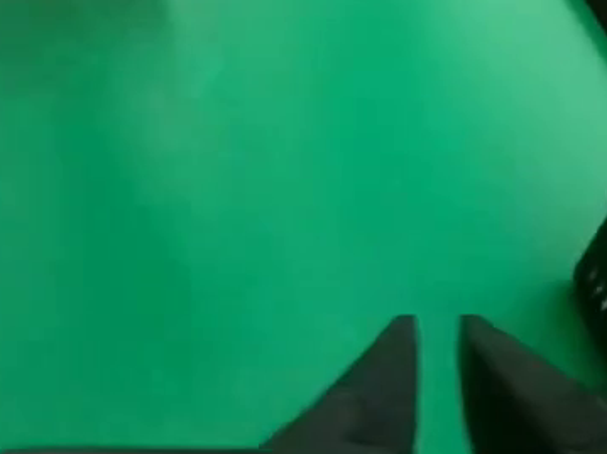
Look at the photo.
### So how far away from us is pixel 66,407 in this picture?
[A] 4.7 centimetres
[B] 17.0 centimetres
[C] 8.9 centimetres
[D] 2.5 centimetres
[B] 17.0 centimetres

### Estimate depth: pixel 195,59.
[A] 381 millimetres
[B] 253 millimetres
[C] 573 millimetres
[B] 253 millimetres

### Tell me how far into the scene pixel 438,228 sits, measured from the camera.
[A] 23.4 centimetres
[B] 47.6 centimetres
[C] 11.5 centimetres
[A] 23.4 centimetres

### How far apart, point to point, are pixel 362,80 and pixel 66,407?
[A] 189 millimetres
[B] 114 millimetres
[A] 189 millimetres

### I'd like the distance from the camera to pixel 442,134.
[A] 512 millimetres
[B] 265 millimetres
[B] 265 millimetres

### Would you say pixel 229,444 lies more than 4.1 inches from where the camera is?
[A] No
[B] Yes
[B] Yes

